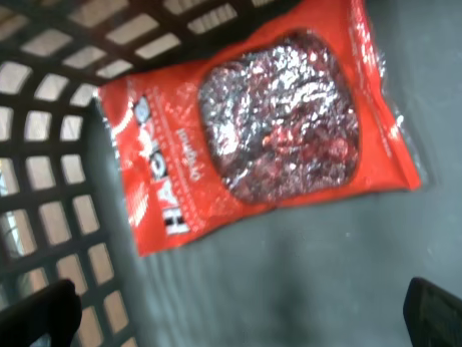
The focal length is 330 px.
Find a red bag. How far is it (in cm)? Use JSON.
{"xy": [255, 129], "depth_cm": 16.8}
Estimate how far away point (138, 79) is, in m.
0.196
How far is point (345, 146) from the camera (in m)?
0.160
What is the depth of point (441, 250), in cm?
17.0
